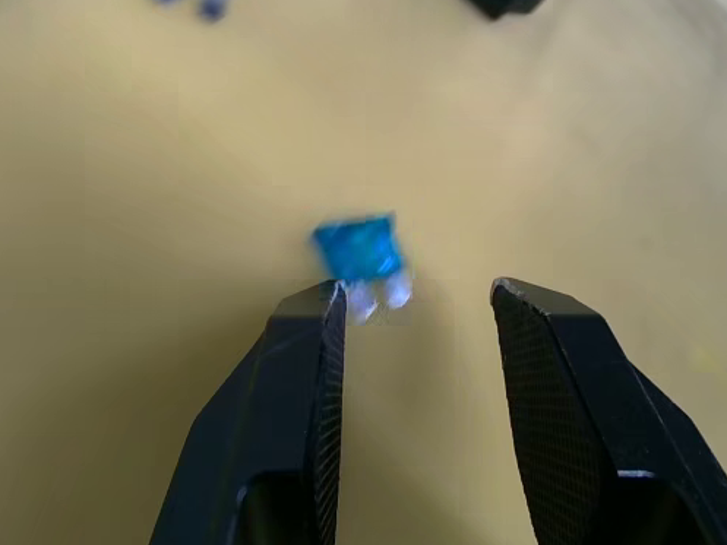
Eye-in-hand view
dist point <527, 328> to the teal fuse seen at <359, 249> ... 4.3 cm
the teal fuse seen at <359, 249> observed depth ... 11.6 cm
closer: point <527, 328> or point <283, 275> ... Point <527, 328>
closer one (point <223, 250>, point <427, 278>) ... Point <223, 250>
